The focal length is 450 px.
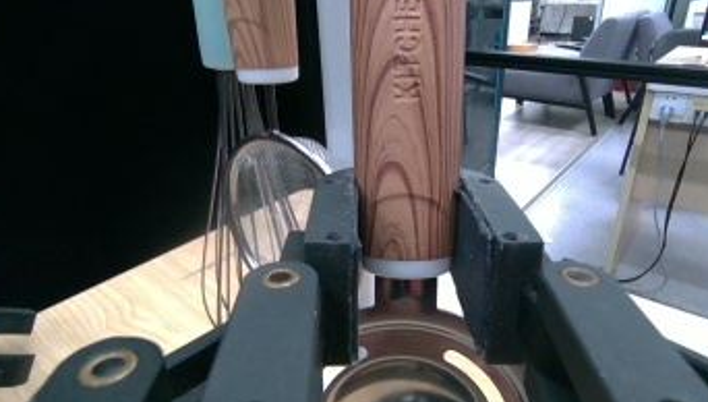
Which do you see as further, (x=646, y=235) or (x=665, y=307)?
(x=646, y=235)

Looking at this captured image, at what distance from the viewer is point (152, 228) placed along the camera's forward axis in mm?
1268

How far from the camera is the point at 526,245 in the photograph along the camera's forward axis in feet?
0.24

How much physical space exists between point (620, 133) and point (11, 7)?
3.19 m

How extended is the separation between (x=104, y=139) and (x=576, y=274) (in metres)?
1.22

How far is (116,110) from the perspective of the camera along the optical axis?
3.631 feet

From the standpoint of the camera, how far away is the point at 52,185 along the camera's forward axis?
105.3cm

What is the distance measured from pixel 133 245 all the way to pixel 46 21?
57.0 centimetres

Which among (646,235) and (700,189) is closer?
(700,189)

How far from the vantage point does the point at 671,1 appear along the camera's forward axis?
356.8 cm

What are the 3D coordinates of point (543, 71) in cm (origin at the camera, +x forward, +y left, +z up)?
(106.2, -46.1, 31.4)

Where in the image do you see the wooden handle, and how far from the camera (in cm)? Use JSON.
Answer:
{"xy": [410, 102], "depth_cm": 9.0}

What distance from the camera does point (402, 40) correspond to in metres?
0.09

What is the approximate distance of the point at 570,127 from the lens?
122.50 inches

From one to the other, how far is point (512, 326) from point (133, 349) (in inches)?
2.35

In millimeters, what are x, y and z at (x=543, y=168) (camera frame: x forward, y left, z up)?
(2471, -1068, 181)

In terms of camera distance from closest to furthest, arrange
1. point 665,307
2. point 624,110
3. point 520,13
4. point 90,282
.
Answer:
point 665,307 → point 90,282 → point 624,110 → point 520,13

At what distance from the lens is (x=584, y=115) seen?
3.37 metres
